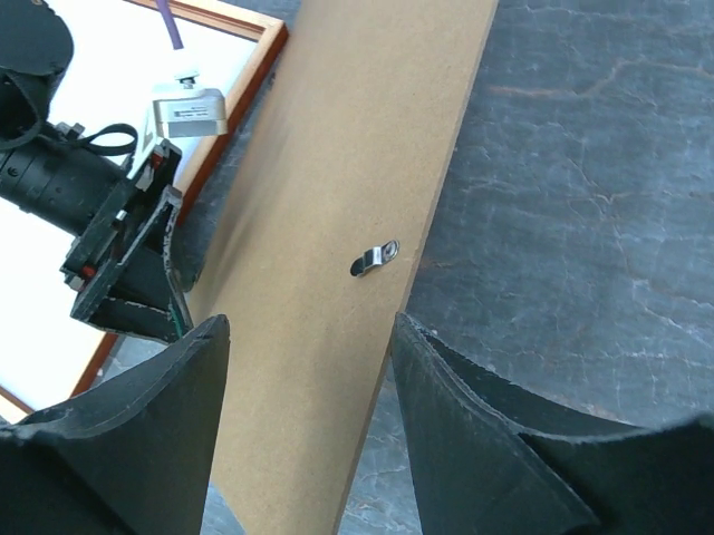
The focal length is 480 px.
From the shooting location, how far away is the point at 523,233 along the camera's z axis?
391mm

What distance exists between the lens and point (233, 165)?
1.422 feet

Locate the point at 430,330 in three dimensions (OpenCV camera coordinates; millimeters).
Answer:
(55, 49, 380)

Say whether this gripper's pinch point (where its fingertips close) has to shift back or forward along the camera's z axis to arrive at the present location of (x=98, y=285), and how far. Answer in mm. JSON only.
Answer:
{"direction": "forward", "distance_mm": 123}

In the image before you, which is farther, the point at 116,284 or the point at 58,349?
the point at 58,349

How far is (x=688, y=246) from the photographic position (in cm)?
37.5

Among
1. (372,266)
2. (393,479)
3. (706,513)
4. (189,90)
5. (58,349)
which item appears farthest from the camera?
(58,349)

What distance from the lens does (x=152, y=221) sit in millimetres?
269

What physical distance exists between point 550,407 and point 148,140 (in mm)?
278

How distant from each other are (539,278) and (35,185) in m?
0.353

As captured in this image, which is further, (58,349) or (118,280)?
(58,349)

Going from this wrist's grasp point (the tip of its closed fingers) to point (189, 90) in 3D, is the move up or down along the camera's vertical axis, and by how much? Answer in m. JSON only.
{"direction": "up", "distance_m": 0.124}

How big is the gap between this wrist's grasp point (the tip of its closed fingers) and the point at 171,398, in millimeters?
64

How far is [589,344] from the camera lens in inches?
14.36

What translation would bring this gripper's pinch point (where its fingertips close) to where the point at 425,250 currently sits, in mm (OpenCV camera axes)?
(70, -32, 248)

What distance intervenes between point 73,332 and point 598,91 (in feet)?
1.632

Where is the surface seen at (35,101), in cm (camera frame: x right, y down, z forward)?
(-16.4, -8.5, 23.0)

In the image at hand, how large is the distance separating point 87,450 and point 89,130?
0.502 meters

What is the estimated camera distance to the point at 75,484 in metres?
0.052

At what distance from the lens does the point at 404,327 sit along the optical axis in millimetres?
134

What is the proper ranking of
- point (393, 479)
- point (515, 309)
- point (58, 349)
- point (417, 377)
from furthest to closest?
point (58, 349) → point (515, 309) → point (393, 479) → point (417, 377)

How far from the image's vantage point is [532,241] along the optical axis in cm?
38.8

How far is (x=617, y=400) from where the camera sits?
1.159 feet

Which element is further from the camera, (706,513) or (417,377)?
(417,377)

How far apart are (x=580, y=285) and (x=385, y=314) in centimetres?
27.1

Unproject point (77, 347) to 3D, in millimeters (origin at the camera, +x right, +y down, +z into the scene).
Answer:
(-250, 72, 408)

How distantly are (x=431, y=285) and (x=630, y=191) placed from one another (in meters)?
0.169
